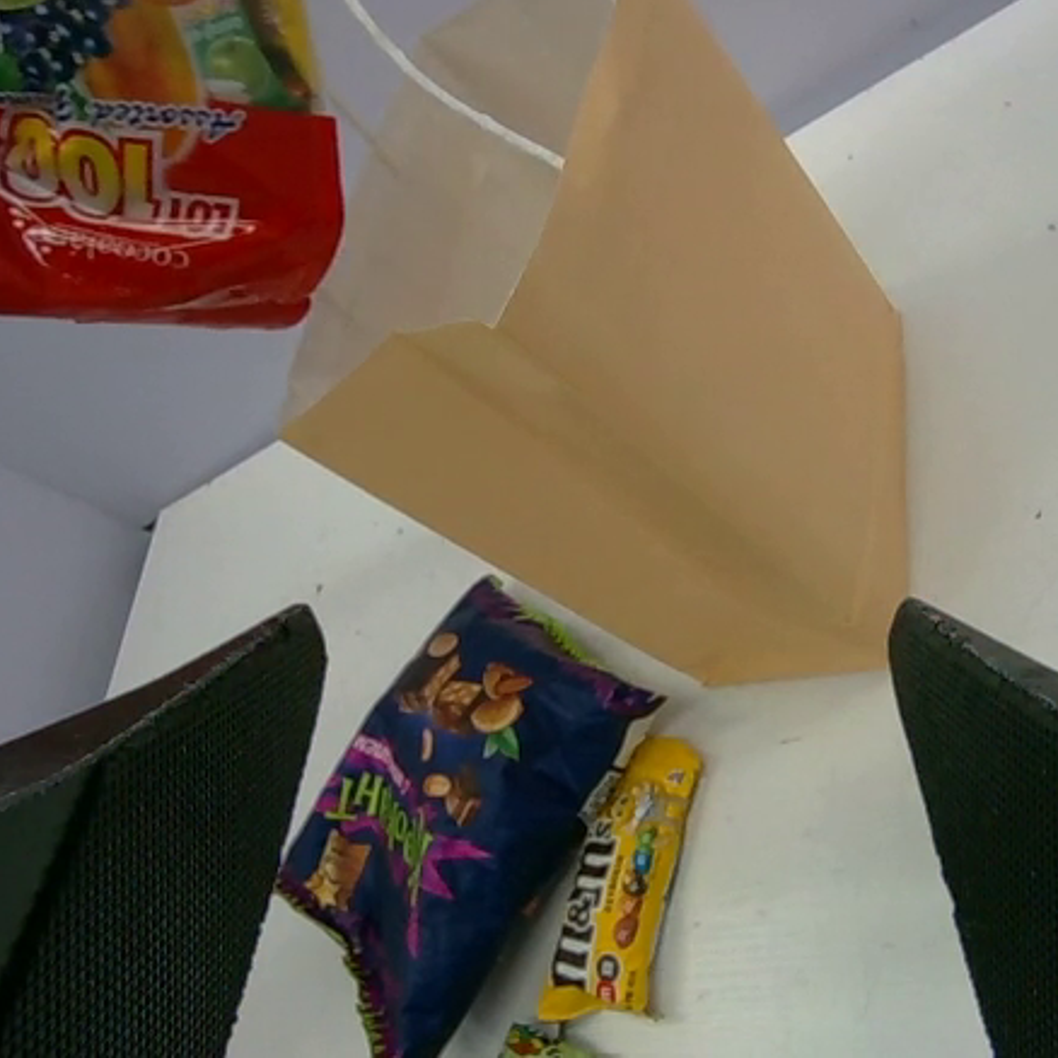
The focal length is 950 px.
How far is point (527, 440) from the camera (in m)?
0.313
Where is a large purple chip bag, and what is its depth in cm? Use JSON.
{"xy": [443, 827], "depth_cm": 45.9}
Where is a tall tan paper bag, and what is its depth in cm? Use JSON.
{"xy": [614, 368], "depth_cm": 28.7}
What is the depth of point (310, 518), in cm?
82.1
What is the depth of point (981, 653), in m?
0.118
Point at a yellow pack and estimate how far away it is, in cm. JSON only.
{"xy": [631, 851], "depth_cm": 45.2}
